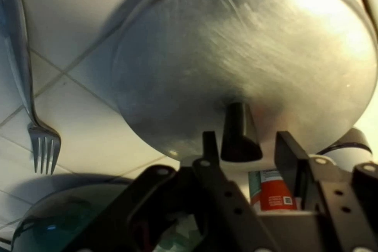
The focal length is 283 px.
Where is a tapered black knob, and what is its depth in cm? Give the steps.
Pixel: (240, 130)
Endpoints: (241, 102), (241, 162)
Span in pixels = 162 - 102 = 60 px
Physical span ≈ 3.3 cm
Distance = focal length × physical span / span in pixels = 283 × 3.3 / 60 = 15.6 cm
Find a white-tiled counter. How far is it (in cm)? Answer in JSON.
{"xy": [90, 129], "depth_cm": 24.0}
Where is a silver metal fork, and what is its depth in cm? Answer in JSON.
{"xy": [43, 139], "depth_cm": 24.6}
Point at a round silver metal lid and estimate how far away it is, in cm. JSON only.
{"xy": [248, 59], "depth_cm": 14.0}
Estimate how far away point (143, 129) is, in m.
0.19
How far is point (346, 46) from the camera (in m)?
0.13
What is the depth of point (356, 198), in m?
0.09
